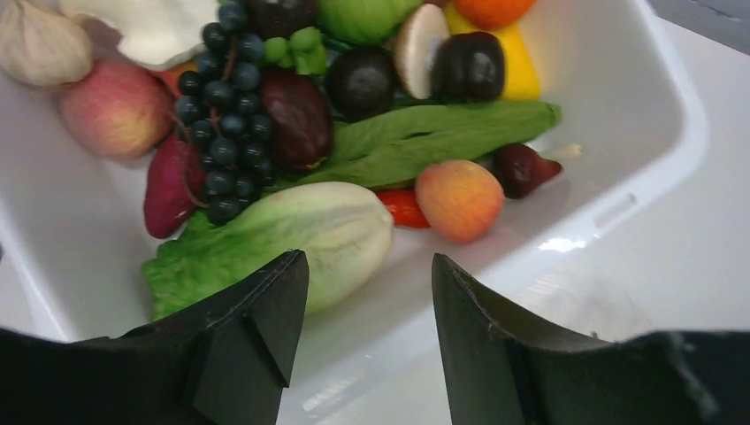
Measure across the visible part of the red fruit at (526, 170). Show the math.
Actual span ≈ 4.3 cm
Endpoints: (510, 145), (538, 187)
Apparent span = √((538 − 510)² + (187 − 145)²) = 50 px
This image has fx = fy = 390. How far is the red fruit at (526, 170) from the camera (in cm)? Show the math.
Depth = focal length × actual span / apparent span = 390 × 4.3 / 50 = 33.5 cm
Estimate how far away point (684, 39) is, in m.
0.47
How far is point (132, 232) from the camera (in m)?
0.30
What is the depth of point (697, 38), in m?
0.47
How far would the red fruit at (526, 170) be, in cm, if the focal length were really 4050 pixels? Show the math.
Depth = focal length × actual span / apparent span = 4050 × 4.3 / 50 = 348.3 cm
